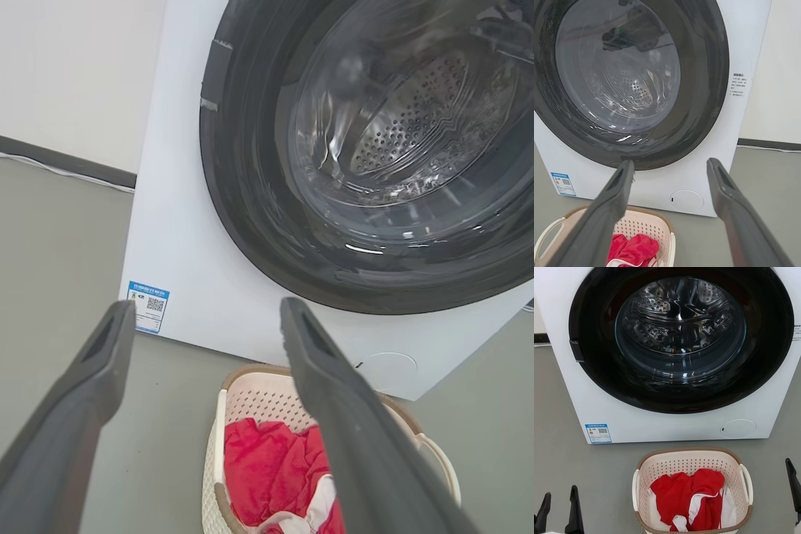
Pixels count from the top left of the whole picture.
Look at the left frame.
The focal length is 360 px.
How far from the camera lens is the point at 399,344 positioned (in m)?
0.675

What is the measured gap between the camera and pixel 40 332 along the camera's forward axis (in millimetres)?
564

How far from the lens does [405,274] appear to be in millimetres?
565

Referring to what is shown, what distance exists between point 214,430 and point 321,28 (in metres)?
0.468

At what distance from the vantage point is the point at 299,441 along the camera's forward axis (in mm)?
532

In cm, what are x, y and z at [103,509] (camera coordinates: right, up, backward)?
(-20.5, -30.7, -41.7)

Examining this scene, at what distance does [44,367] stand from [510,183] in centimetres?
72.3

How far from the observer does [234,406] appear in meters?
0.537

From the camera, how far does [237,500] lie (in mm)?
465

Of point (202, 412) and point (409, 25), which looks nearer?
point (409, 25)

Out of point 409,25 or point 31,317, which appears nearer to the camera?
point 409,25

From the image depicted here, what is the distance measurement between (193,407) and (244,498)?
0.161 meters

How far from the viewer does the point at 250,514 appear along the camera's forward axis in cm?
45.9

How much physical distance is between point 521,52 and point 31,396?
0.757 metres

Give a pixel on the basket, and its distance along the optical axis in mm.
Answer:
[251,392], 533 mm

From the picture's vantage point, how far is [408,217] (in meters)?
0.557

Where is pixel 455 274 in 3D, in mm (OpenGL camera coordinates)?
(267, -12, -561)
